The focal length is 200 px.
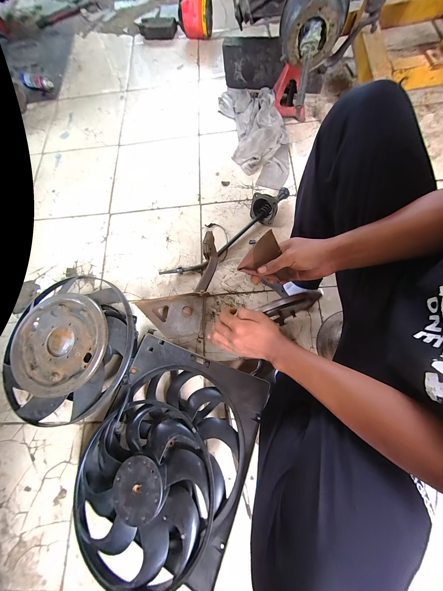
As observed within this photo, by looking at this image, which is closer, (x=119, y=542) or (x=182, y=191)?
(x=119, y=542)

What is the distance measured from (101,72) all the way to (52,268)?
1.119 m

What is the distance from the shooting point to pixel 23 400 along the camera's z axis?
0.652m

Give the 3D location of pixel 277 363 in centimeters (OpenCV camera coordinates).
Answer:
(10.2, 12.5, 36.7)

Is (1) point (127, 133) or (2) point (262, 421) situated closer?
(2) point (262, 421)

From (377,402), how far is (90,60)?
185.0cm

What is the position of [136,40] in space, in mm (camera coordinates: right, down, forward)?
(-472, -1409, 1106)

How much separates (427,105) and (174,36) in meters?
1.298

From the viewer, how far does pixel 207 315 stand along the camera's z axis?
0.713 m

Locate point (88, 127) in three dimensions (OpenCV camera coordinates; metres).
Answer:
(-0.641, -0.808, 0.964)

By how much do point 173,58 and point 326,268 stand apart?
1.501m

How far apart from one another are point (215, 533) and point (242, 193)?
3.410ft

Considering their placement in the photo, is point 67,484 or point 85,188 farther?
point 85,188

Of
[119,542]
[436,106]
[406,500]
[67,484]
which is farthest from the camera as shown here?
[436,106]

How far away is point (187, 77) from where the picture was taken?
1054mm

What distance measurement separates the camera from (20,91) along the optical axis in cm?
100.6

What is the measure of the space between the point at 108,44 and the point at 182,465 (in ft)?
6.478

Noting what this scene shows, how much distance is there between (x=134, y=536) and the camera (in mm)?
462

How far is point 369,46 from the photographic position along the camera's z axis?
0.655 metres

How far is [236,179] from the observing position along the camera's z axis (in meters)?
0.857

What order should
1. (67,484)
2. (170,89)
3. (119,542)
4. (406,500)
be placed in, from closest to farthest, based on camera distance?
(406,500) → (119,542) → (67,484) → (170,89)

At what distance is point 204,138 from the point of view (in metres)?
0.942

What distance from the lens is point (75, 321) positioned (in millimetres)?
609
